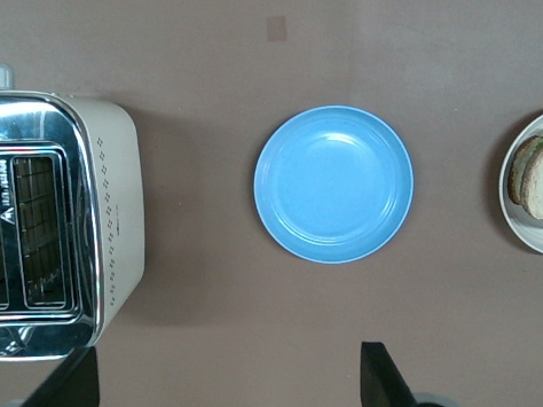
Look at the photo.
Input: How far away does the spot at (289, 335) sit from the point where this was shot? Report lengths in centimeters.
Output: 61.2 cm, roughly.
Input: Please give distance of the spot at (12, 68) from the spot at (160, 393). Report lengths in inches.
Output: roughly 18.5 in
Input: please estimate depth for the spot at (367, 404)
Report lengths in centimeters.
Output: Around 14.5 cm.
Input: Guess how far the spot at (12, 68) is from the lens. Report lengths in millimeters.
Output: Close to 529 mm.
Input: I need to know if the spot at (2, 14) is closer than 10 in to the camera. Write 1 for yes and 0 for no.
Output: 0
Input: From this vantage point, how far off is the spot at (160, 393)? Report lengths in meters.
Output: Somewhere near 0.621 m.
